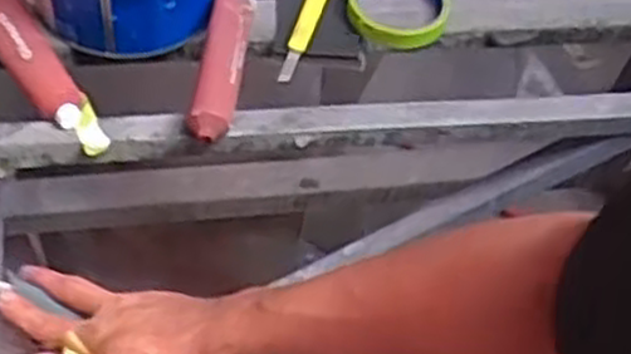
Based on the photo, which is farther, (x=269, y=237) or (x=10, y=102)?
(x=269, y=237)

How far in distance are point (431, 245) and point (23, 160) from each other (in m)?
0.37

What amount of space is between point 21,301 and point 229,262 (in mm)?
832

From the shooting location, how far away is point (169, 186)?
3.862ft

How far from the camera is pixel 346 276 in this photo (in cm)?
53.4

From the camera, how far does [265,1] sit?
85.4 cm

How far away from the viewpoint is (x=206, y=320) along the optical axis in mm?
576

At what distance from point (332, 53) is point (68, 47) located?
0.22m

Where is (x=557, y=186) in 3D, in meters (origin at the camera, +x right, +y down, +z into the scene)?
(0.222, 0.008, 0.898)

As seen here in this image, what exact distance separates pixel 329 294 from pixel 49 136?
314 millimetres

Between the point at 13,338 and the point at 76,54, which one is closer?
the point at 13,338

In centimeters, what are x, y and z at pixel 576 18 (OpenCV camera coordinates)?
(23.6, -14.4, 88.1)

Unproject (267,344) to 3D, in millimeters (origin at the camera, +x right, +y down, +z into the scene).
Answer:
(-28, 95, 550)

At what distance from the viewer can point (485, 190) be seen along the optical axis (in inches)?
35.45

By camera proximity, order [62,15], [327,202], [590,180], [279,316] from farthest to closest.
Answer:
[327,202] → [590,180] → [62,15] → [279,316]

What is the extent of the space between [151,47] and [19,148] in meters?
0.14

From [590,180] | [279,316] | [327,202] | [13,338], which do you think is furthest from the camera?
[327,202]

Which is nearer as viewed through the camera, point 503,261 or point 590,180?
point 503,261

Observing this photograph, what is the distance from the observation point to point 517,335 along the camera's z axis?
502 millimetres

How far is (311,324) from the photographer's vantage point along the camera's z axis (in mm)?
536

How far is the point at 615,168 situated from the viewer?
888mm

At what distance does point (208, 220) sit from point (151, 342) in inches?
27.99

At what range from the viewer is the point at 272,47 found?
2.729 feet
